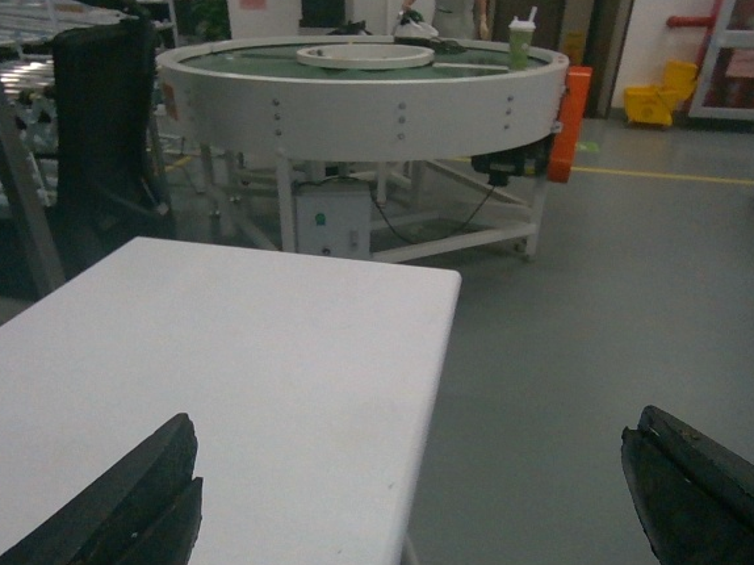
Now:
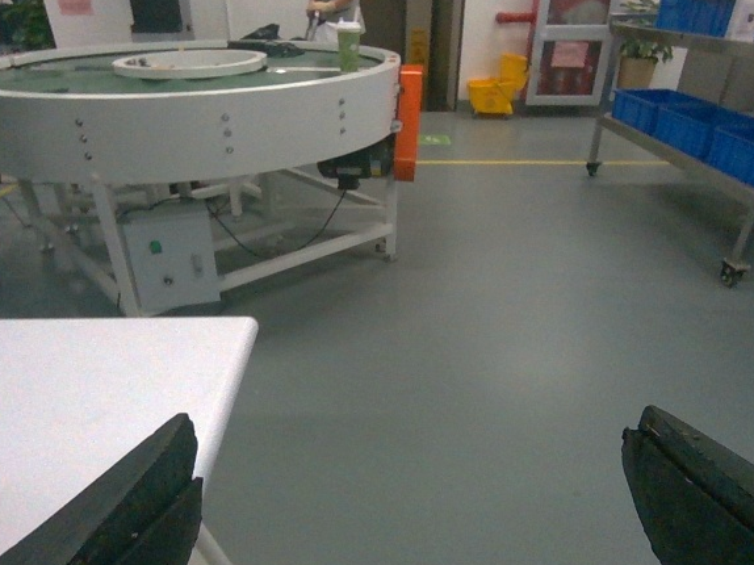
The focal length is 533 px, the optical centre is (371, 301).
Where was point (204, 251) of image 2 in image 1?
[361, 228]
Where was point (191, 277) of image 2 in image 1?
[346, 251]
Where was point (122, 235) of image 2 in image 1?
[294, 205]
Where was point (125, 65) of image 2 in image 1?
[307, 54]
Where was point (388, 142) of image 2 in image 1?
[545, 142]
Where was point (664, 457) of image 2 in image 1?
on the gripper
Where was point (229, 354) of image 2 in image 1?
[441, 297]
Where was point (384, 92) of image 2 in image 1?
[550, 92]
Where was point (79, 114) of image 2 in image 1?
[277, 95]
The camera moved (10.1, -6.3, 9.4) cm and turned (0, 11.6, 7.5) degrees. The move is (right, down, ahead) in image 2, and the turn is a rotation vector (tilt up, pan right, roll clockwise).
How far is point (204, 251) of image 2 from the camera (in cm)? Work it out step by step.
Same point in image 1: (361, 228)
Lens distortion: small
With the camera's turn undone = (361, 228) rotated by (0, -11.6, -7.5) degrees = (242, 235)
Parallax in x = 242 - 204 = 38 px
Pixels from centre = 242 - 371 = -129 px
Depth = (focal length · move right - pixels from centre · move ahead) / parallax = (533 · 10.1 - (-129) · 9.4) / 38 = (5383.3 - (-1212.6)) / 38 = 6595.9 / 38 = 173.6 cm
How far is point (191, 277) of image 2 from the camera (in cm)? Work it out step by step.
Same point in image 1: (346, 251)
Lens distortion: small
With the camera's turn undone = (346, 251) rotated by (0, -11.6, -7.5) degrees = (229, 260)
Parallax in x = 229 - 191 = 38 px
Pixels from centre = 229 - 371 = -142 px
Depth = (focal length · move right - pixels from centre · move ahead) / parallax = (533 · 10.1 - (-142) · 9.4) / 38 = (5383.3 - (-1334.8)) / 38 = 6718.1 / 38 = 176.8 cm
